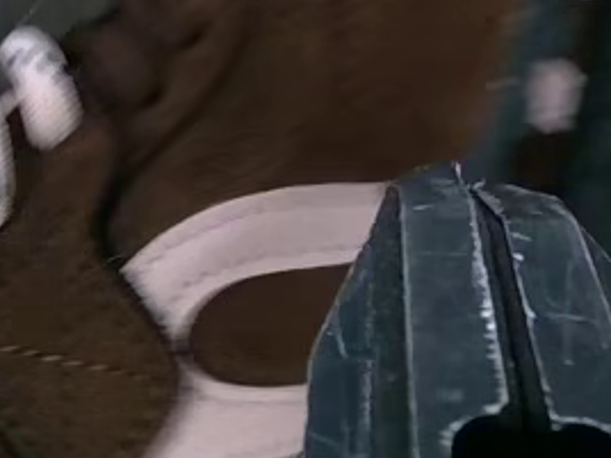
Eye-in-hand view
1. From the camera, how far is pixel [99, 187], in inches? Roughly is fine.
Maybe 5 inches.
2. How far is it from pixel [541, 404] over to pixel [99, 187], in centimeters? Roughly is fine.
About 8 centimeters apart.
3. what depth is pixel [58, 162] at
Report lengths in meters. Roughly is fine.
The camera is 0.12 meters from pixel [58, 162].
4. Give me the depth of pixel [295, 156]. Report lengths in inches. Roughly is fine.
I'd say 5 inches.
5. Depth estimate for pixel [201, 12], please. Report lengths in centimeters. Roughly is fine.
13 centimeters or so.
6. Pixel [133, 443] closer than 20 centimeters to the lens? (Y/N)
Y
